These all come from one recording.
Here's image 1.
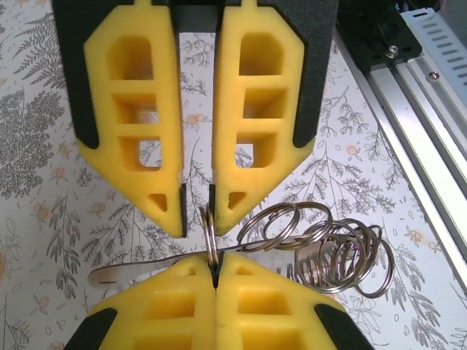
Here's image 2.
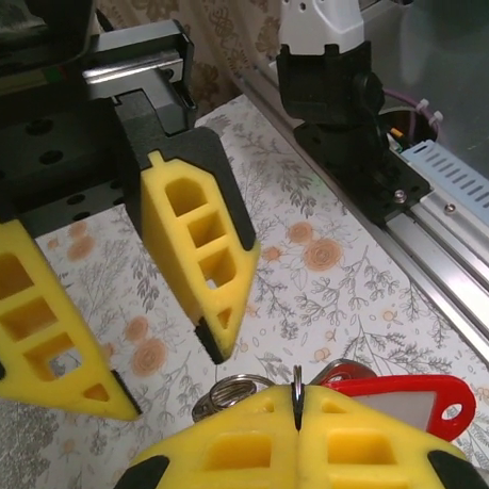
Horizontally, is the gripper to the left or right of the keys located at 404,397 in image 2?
left
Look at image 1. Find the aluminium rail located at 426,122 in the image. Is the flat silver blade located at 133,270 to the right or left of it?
left
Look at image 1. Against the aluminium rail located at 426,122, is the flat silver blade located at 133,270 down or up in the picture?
down
